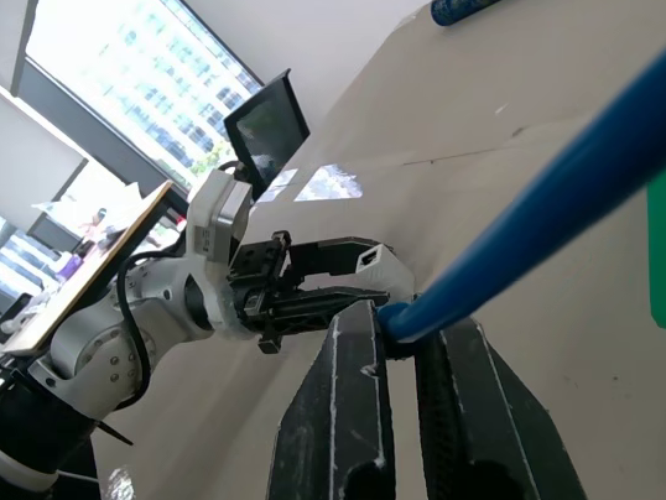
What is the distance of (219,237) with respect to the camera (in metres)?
0.28

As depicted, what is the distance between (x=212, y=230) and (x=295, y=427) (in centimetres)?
23.1

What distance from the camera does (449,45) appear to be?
0.56 m

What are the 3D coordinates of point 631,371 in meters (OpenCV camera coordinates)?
(0.109, 0.044, 0.172)

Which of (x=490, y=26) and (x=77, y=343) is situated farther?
(x=490, y=26)

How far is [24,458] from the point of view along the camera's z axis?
0.28m

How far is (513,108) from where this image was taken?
0.36m

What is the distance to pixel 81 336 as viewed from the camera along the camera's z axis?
0.30m

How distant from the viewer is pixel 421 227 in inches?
13.55

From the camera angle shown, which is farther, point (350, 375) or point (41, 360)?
point (41, 360)

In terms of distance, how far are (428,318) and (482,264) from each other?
1.5cm

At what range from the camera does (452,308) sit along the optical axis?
0.225 ft

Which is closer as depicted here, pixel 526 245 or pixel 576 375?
pixel 526 245

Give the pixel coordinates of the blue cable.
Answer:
(602, 162)

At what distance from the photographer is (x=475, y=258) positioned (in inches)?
2.44

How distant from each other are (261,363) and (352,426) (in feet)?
1.06

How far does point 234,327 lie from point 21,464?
14.2cm

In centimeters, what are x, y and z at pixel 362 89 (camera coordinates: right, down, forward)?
(4.2, -22.9, 70.3)
